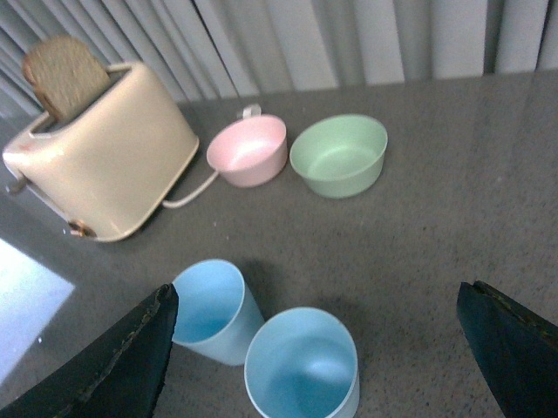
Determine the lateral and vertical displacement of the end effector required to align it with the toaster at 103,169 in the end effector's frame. left: 9.0 inches; down: 3.8 inches
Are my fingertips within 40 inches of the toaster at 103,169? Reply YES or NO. YES
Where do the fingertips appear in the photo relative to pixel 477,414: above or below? above
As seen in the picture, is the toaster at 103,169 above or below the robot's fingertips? above
